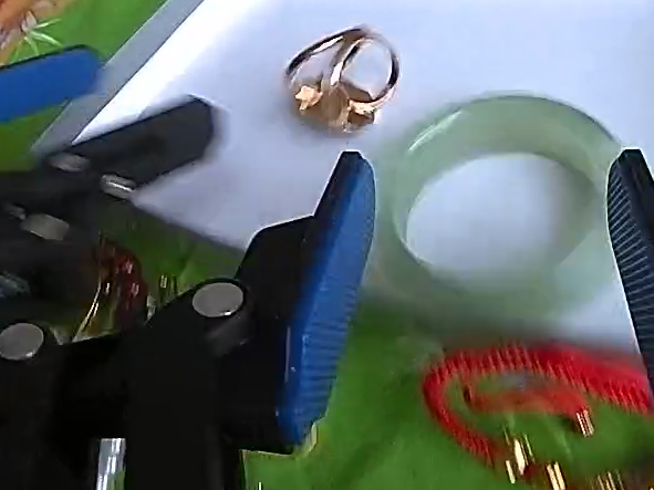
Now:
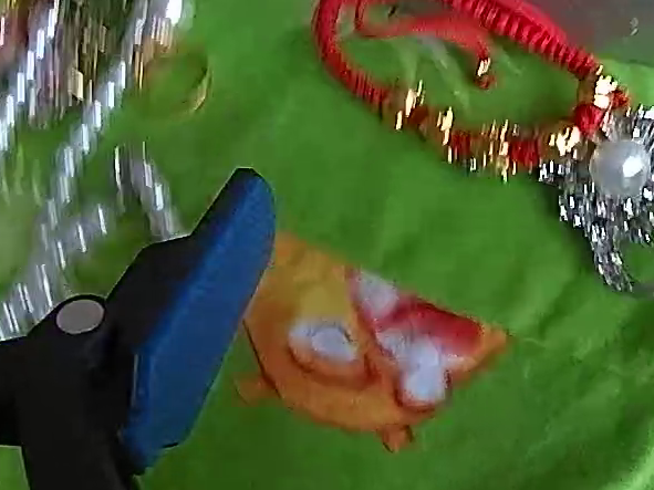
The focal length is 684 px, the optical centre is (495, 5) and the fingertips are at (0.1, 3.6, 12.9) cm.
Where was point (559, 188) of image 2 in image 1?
out of view
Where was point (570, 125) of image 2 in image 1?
out of view
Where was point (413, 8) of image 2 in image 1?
[519, 381]
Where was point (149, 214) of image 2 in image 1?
out of view
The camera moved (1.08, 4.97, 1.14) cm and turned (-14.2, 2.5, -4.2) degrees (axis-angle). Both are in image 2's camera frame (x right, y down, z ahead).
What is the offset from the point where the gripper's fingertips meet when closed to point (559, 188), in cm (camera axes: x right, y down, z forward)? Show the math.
Match in image 1: out of view, so can't triangulate
Depth by eye ≈ 13.4 cm
Right of the camera = (x - centre x) × depth / focal length = (559 - 495) × 13.4 / 684 = 1.3 cm
Down from the camera = (y - centre y) × depth / focal length = (188 - 5) × 13.4 / 684 = 3.6 cm
Offset = (right, down, depth) - fingertips = (1.3, 3.6, 13.4) - (0.1, 3.6, 12.9) = (1.2, 0.0, 0.5) cm
If I closed now, would that point be between the fingertips? yes
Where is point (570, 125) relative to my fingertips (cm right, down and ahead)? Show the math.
Match in image 1: out of view, so can't triangulate
Depth by eye ≈ 13.6 cm
Right of the camera = (x - centre x) × depth / focal length = (570 - 495) × 13.6 / 684 = 1.5 cm
Down from the camera = (y - centre y) × depth / focal length = (125 - 5) × 13.6 / 684 = 2.4 cm
Offset = (right, down, depth) - fingertips = (1.5, 2.4, 13.6) - (0.1, 3.6, 12.9) = (1.4, -1.2, 0.7) cm
If I closed now, would that point be between the fingertips? maybe
